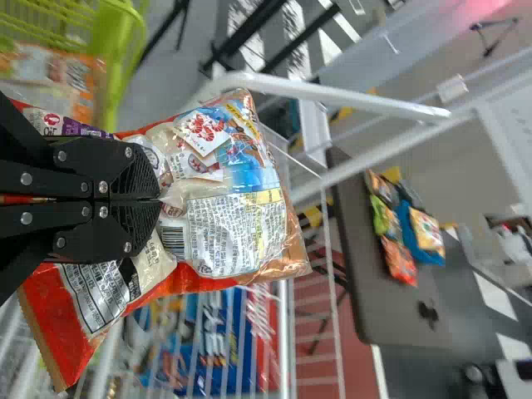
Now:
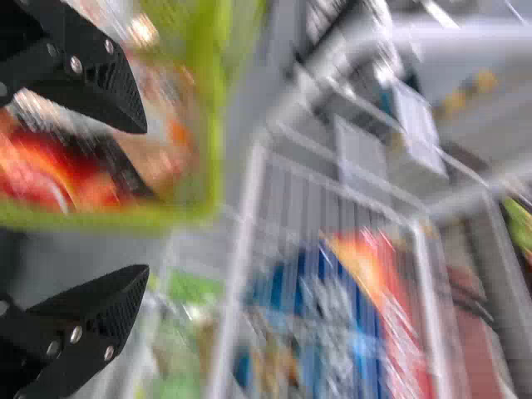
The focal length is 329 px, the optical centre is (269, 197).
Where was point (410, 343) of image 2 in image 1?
[270, 295]
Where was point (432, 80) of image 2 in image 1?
hidden
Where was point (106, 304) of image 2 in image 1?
on the gripper
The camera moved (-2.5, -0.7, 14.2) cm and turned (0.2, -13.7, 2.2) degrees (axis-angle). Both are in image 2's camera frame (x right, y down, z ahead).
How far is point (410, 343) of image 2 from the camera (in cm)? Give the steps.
Match in image 1: (270, 295)
Lens distortion: small
With the camera's turn undone = (270, 295) rotated by (-0.2, 13.7, -2.2) degrees = (354, 298)
Parallax in x = 354 - 410 = -56 px
Pixels from centre = 354 - 269 = 85 px
Depth = (focal length * move right - pixels from centre * move ahead) / parallax = (329 * (-2.5) - 85 * 14.2) / (-56) = (-822.5 - 1207) / (-56) = -2029.5 / (-56) = 36.2 cm
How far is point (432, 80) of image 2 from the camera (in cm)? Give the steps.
Match in image 1: hidden, so can't triangulate
Estimated depth ≈ 190.6 cm
